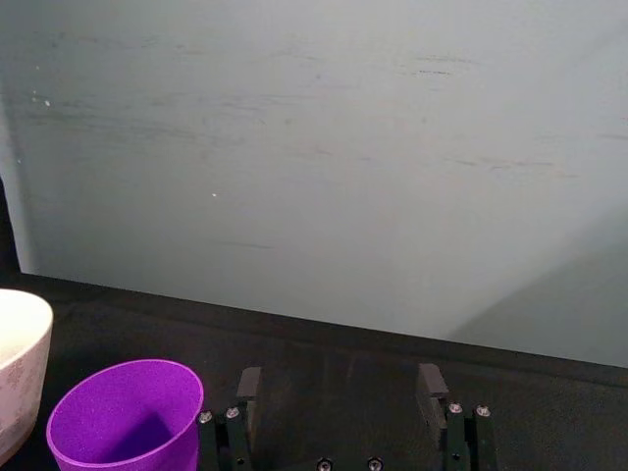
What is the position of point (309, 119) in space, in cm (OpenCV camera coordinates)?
(-0.6, -19.3, 63.7)

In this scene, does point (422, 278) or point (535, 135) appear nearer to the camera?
point (535, 135)

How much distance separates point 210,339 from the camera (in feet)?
1.206

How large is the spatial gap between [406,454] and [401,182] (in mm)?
456

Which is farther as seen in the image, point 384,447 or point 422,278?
point 422,278

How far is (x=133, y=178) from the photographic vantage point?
726 mm

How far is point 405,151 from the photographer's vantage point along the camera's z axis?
0.627 meters

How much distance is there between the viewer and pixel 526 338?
2.307 feet

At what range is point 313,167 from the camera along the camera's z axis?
26.01 inches

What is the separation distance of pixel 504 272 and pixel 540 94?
0.953 feet

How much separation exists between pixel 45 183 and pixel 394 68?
2.294 ft

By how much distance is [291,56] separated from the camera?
61.0cm

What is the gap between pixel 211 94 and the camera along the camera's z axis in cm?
65.2

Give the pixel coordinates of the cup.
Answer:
[125,415]

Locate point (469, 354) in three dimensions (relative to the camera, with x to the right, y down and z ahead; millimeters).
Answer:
(152, 116, 375)

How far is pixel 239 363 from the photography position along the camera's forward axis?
34.1 cm

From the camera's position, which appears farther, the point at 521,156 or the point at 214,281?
the point at 214,281

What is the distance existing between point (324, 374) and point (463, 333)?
1.562 feet
